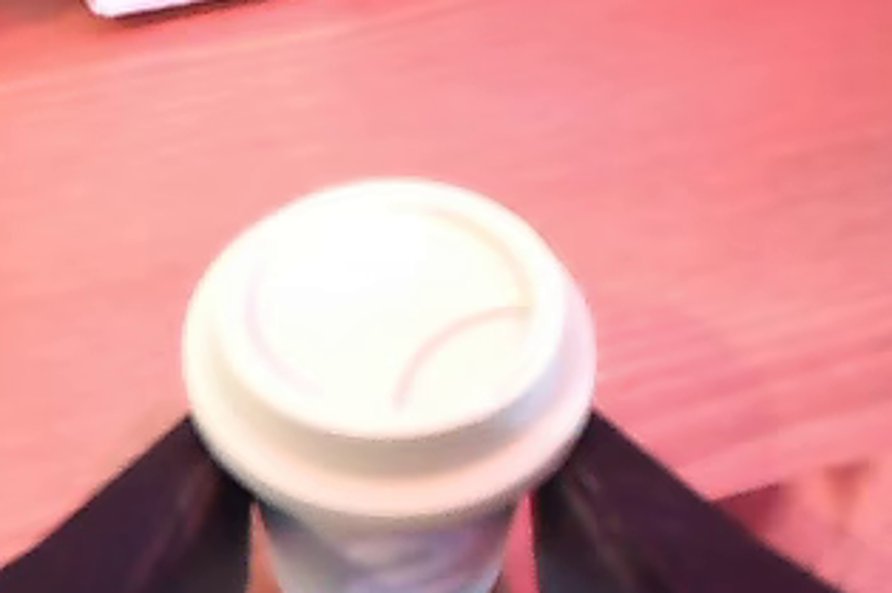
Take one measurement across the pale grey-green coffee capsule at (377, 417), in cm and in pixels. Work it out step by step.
Actual span ≈ 3.0 cm
Endpoints: (246, 487), (586, 309)
Span in pixels = √((586 − 246)² + (487 − 309)²) = 384 px
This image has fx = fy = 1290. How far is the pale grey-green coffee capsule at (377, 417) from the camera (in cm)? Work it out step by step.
Depth = focal length × actual span / span in pixels = 1290 × 3.0 / 384 = 10.1 cm
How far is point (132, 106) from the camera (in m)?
0.192
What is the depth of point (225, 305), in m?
0.101
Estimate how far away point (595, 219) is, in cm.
17.6
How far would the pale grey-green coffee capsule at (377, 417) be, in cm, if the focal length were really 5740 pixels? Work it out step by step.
Depth = focal length × actual span / span in pixels = 5740 × 3.0 / 384 = 44.8 cm
